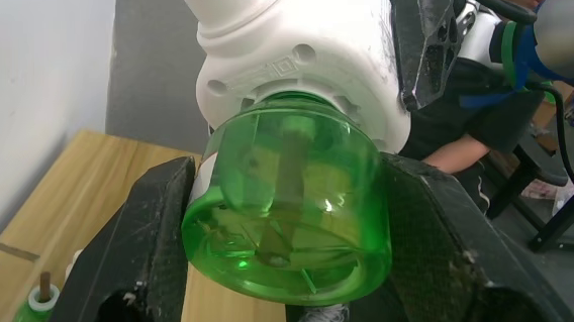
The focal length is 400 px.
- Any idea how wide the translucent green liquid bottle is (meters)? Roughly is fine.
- 0.04 m
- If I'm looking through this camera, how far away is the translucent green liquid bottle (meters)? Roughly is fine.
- 0.07 m
